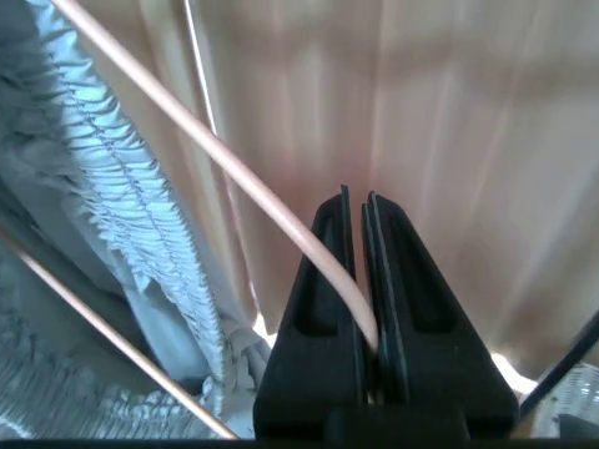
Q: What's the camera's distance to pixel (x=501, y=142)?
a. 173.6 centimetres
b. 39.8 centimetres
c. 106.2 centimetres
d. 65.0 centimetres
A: d
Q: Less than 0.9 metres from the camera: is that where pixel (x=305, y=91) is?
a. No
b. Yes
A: b
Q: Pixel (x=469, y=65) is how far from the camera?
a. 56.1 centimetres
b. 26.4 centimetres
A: a
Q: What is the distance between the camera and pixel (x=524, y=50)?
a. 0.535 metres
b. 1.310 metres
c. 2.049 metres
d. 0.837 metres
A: a
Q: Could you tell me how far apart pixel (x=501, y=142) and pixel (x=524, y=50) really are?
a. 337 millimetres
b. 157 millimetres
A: b
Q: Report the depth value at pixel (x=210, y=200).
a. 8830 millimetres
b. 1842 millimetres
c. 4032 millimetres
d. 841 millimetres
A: d
